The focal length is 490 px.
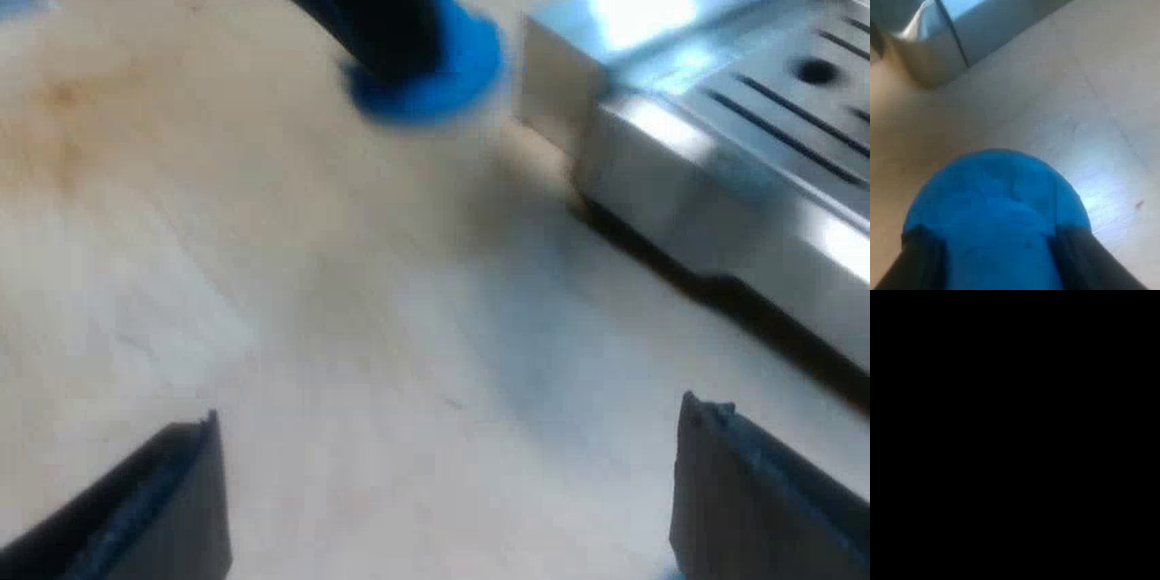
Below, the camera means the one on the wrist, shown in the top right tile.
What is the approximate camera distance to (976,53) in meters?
0.204

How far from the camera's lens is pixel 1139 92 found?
0.748ft

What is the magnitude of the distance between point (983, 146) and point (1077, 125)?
1.71 inches

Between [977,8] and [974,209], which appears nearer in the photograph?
[974,209]

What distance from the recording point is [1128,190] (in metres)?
0.226

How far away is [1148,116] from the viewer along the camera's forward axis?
228mm

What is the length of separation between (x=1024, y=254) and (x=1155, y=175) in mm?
146

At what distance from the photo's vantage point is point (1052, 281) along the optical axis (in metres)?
0.091

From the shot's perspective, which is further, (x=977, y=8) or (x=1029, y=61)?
(x=1029, y=61)

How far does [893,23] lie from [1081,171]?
10.6cm

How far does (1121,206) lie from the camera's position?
0.226 m

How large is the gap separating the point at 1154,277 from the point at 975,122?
0.106m

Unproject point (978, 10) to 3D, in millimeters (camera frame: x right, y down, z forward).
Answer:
(-13, -47, 174)

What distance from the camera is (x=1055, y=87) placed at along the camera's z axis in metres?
0.225

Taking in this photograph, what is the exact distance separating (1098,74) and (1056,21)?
1.20 inches

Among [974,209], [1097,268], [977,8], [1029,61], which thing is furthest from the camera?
[1029,61]

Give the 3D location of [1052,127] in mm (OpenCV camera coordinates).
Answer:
(17, -8, 224)

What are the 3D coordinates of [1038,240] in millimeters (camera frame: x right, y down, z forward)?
(5, 20, 104)

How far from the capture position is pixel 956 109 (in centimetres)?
22.1

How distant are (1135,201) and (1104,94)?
50 mm

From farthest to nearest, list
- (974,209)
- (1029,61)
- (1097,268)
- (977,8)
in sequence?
(1029,61) > (977,8) > (974,209) > (1097,268)

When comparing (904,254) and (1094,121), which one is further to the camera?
(1094,121)

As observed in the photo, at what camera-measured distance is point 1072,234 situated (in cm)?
10.6
